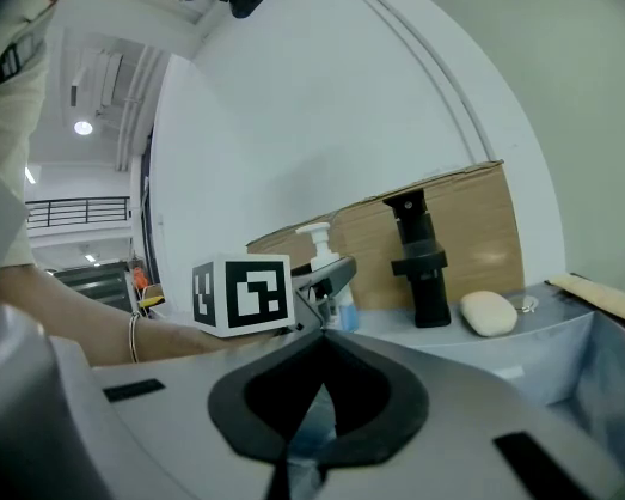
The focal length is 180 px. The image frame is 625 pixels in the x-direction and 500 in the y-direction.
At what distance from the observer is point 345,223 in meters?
0.333

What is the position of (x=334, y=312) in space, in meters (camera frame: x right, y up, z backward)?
(0.028, -0.086, -0.238)

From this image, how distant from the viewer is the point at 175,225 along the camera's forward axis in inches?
41.58

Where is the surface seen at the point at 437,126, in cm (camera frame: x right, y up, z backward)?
(22.0, 22.2, -23.9)

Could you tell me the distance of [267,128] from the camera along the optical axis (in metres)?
0.478

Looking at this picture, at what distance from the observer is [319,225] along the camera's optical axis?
0.257 meters

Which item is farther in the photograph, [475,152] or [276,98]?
[276,98]

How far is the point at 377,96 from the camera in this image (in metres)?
0.292

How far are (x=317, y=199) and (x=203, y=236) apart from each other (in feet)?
2.097

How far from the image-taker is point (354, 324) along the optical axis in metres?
0.243

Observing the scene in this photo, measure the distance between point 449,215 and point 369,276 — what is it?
171 millimetres

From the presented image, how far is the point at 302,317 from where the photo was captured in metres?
0.166

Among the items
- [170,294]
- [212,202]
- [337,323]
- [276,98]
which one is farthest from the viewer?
[170,294]

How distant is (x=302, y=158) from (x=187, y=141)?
3.128ft

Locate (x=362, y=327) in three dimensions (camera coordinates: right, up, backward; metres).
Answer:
(0.075, -0.119, -0.259)

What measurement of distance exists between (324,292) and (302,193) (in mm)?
296

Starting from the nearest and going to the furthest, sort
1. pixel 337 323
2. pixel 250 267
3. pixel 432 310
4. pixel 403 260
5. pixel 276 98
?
1. pixel 403 260
2. pixel 250 267
3. pixel 432 310
4. pixel 337 323
5. pixel 276 98

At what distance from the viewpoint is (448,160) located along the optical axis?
0.241m

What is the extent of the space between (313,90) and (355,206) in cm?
34.5

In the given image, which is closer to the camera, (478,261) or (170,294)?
(478,261)

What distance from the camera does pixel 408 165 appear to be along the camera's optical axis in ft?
0.932

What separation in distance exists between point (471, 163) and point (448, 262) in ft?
0.575

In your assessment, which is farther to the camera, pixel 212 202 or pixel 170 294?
pixel 170 294
